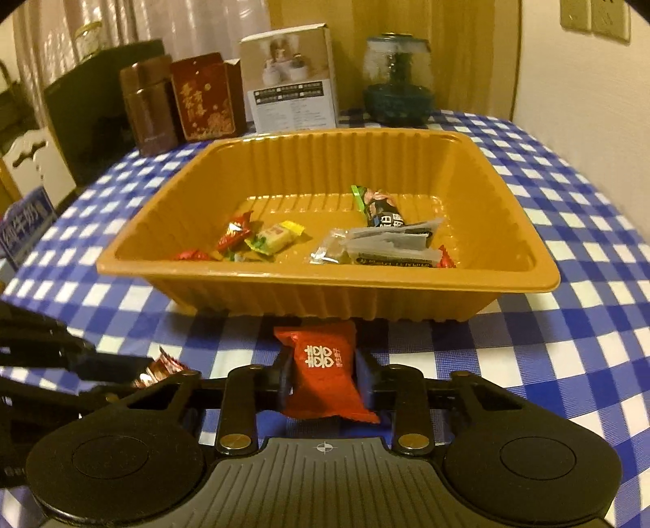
[INFO] distance from camera to pixel (560,338): 16.1 centimetres.
[INFO] pixel (113,146) z-depth: 63.9 centimetres.
[INFO] depth at pixel (427,152): 26.6 centimetres.
[INFO] lens-to-pixel (153,71) distance: 38.5 centimetres.
